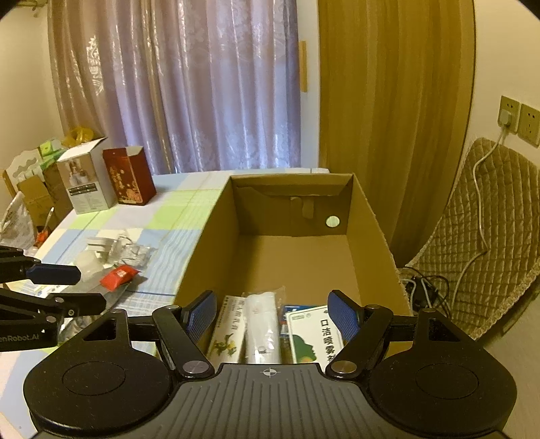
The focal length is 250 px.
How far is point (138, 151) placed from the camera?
1.772ft

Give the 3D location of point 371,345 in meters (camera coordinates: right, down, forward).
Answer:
(0.031, 0.034, 0.067)

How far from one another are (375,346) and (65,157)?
76.2 centimetres

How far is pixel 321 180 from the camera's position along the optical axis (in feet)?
1.292

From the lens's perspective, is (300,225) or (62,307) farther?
(300,225)

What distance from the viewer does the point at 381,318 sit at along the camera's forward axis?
83 millimetres

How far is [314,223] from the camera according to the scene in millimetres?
450

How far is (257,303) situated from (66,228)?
616 mm

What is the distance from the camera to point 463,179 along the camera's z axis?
0.554 meters

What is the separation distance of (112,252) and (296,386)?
19.24 inches

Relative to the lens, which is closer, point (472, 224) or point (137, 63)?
point (472, 224)

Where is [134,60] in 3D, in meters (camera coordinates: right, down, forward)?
(-0.801, -1.033, 1.082)

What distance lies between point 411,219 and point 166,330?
2.956 feet

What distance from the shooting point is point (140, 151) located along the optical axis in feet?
1.802

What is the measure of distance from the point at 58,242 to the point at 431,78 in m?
1.105

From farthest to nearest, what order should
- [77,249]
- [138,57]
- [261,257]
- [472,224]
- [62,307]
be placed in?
1. [138,57]
2. [472,224]
3. [77,249]
4. [261,257]
5. [62,307]

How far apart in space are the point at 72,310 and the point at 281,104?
1.438m

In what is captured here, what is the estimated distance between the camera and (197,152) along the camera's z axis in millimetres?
1508

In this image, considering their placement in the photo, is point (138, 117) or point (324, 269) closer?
point (324, 269)

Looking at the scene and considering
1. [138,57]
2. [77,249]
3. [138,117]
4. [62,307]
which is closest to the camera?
[62,307]

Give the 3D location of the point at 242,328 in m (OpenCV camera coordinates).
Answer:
(-0.033, 0.117, 0.297)

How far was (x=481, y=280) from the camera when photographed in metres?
0.459

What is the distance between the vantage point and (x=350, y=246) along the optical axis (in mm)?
427
